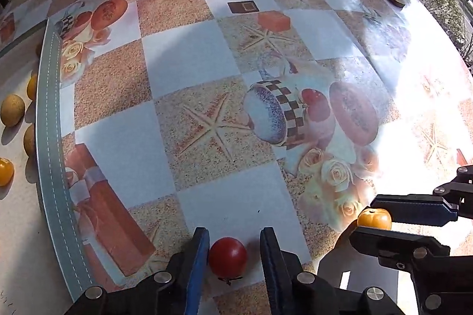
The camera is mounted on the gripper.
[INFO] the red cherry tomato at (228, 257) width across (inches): 0.8
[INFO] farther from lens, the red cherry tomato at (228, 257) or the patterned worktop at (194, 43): patterned worktop
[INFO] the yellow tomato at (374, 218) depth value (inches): 4.4
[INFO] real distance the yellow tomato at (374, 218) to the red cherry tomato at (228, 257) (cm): 8.5
